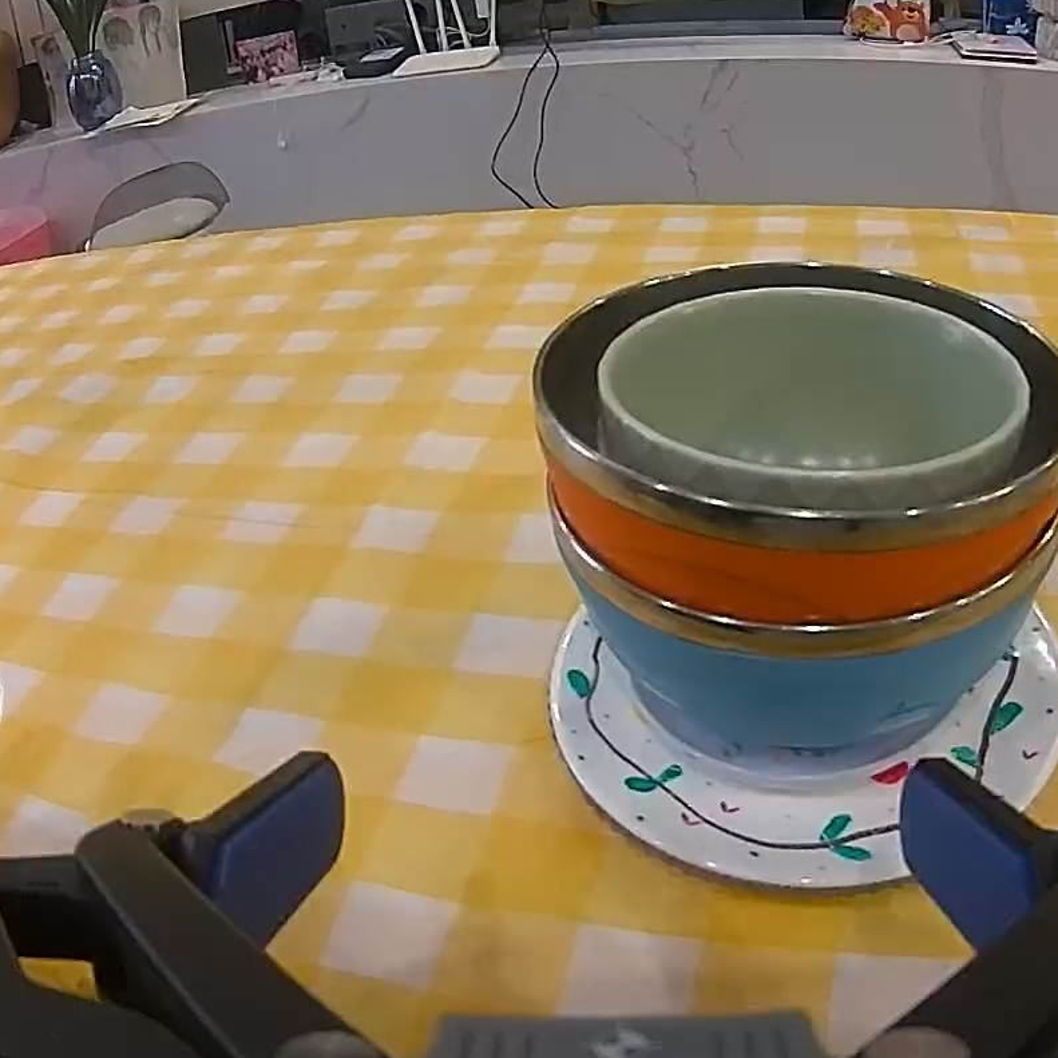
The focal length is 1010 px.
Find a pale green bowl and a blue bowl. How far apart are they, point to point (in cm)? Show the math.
Pale green bowl: pixel (815, 399), depth ≈ 21.2 cm
Blue bowl: pixel (741, 689), depth ≈ 22.0 cm
Offset across the image ≈ 6.5 cm
Depth offset = 22.0 - 21.2 = 0.8 cm
Distance = √(offset across the image² + depth offset²) = √(6.5² + 0.8²) = 6.5 cm
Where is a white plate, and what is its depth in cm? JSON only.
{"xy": [756, 828], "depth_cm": 25.4}
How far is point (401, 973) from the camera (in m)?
0.233
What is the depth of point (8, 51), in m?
1.904
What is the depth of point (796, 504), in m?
0.193
